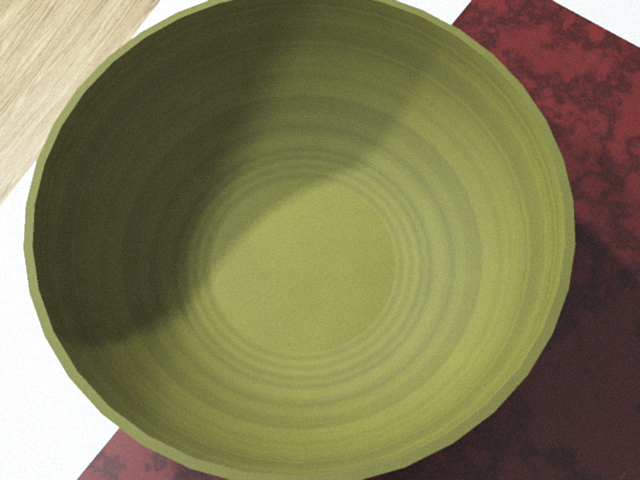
real distance the bowl at (299, 237) to pixel (613, 387): 5.0 inches.
real distance pixel (375, 151) to pixel (26, 344): 6.0 inches.
real distance pixel (84, 209) to pixel (305, 275): 3.3 inches.
real distance pixel (191, 0) to pixel (171, 466): 8.0 inches.
camera depth of pixel (191, 0): 14.2 inches.
